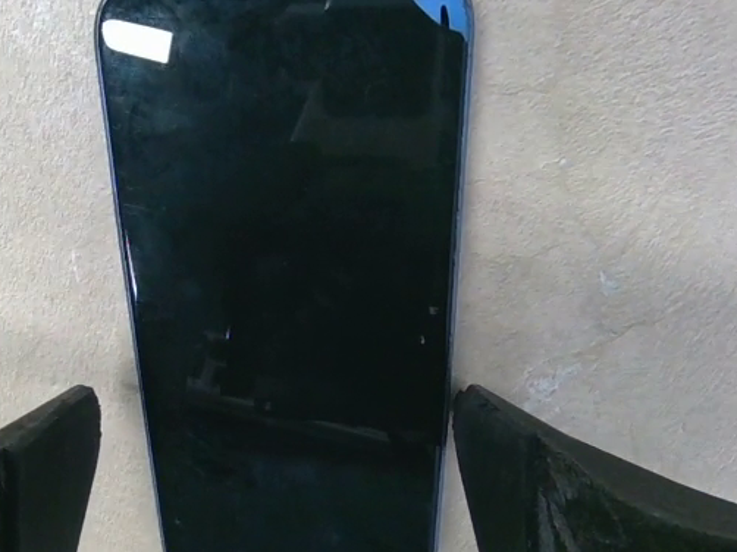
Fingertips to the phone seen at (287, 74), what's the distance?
2.8 inches
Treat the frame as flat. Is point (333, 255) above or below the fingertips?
above
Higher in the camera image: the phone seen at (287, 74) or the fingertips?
the phone seen at (287, 74)
